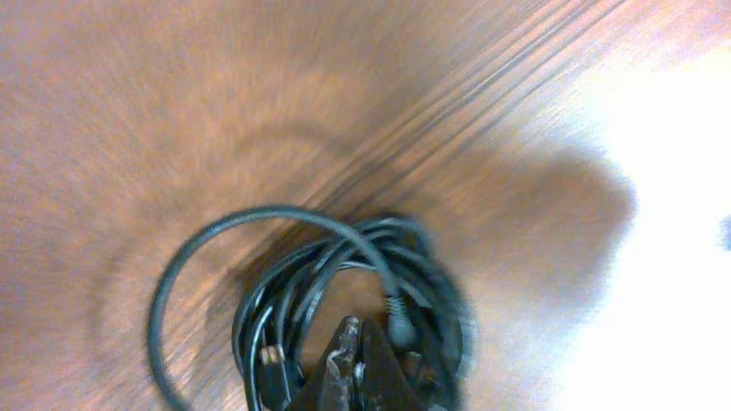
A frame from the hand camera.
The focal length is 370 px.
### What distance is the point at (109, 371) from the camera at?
17.6 cm

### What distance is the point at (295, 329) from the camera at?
18.3 cm

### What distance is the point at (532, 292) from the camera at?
21.9 cm

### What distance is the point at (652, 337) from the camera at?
23.5 cm

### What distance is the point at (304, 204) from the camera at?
19.4 cm

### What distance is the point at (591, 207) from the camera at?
22.7 cm

